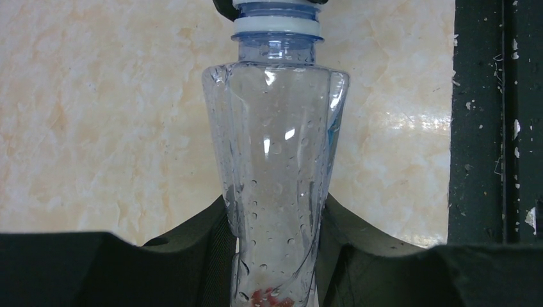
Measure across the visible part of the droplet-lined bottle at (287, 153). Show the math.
Actual span ≈ 4.1 cm
Edges: (216, 153), (334, 153)
Span in pixels = 334 - 216 = 118 px
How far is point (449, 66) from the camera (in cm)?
22.5
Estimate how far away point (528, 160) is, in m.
0.193
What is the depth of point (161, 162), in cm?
29.3
